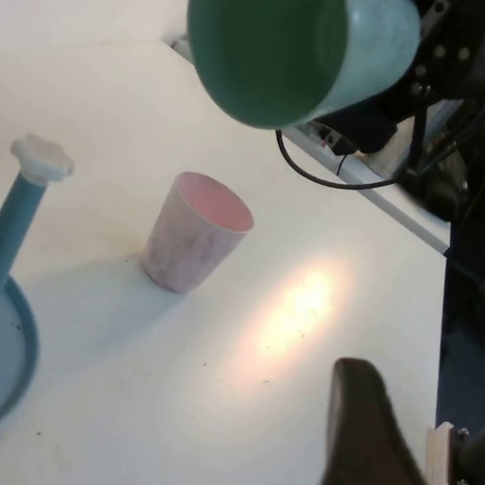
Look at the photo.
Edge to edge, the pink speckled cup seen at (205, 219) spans 69 mm.
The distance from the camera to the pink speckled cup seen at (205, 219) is 508 mm.
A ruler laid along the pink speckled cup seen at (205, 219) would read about 110 mm.
